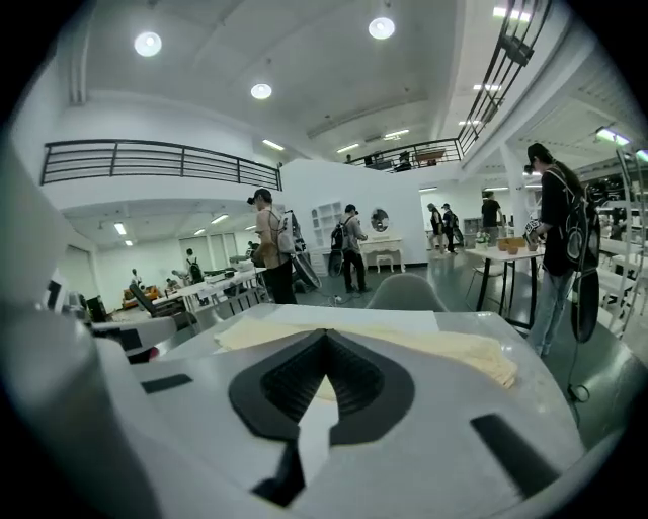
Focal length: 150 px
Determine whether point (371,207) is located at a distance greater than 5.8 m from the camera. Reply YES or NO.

NO

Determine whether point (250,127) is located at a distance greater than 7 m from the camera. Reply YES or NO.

NO

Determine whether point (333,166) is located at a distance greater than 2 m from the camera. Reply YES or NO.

YES

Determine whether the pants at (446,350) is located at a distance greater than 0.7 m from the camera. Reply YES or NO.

NO

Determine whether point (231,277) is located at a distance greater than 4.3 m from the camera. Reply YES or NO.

NO

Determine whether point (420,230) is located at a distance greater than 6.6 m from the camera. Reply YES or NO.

NO

